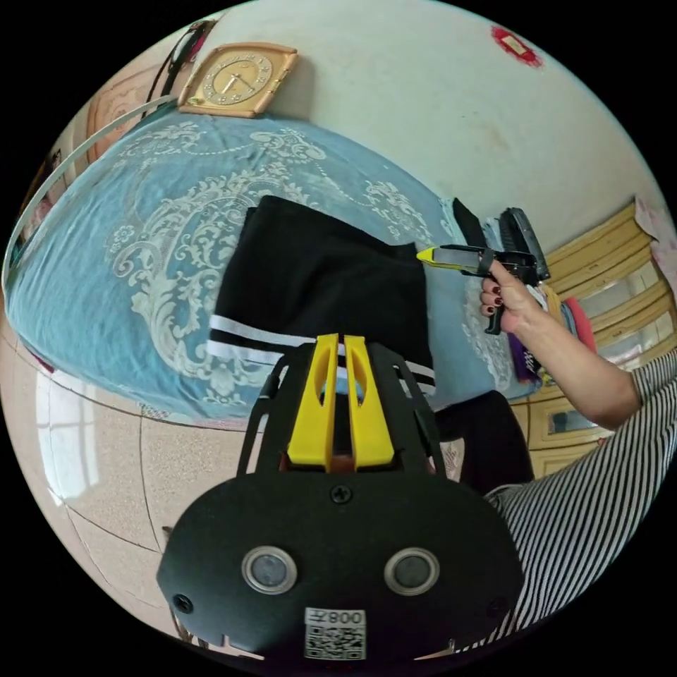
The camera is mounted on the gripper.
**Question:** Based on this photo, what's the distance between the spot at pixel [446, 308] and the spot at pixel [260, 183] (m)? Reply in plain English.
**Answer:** About 0.688 metres apart.

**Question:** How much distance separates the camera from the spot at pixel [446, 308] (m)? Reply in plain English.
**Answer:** Depth: 0.609 metres.

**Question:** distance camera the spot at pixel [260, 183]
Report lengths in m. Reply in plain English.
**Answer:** That's 0.406 metres.

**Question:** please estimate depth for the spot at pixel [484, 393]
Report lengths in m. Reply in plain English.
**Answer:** Roughly 0.659 metres from the viewpoint.

